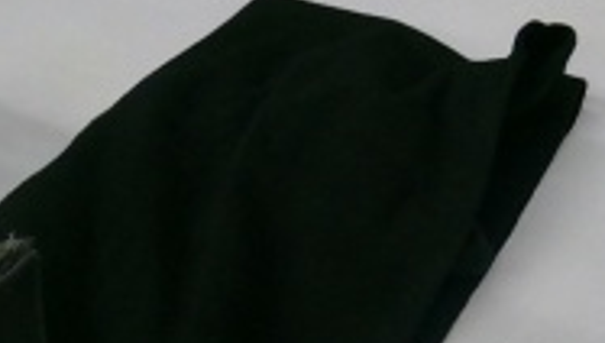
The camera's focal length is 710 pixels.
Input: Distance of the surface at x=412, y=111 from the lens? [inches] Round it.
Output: 10 in
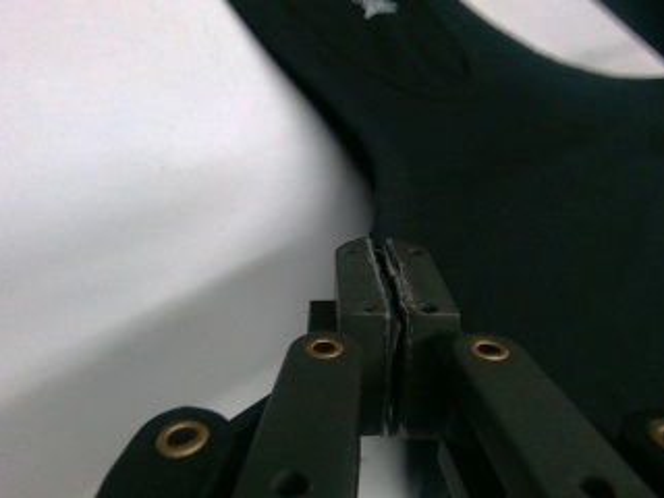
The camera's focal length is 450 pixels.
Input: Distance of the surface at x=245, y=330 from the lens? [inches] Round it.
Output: 6 in
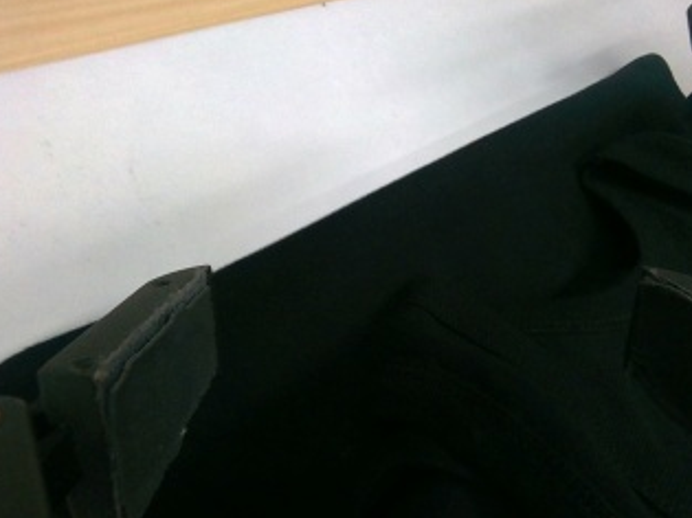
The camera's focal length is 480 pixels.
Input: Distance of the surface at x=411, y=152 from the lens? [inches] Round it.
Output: 8 in
